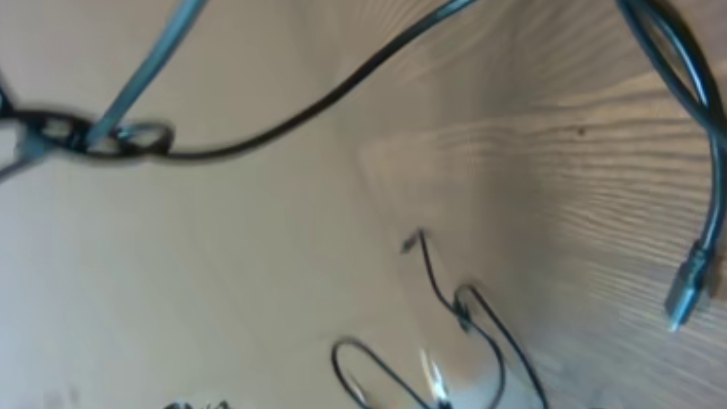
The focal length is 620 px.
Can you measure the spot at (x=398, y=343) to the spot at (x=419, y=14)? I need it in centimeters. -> 56.5 cm
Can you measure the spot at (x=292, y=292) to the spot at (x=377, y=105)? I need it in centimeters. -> 34.5 cm
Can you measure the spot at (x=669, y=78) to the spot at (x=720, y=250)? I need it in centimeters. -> 6.1 cm
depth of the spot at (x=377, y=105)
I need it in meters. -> 0.583 m
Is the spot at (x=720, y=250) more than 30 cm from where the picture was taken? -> no
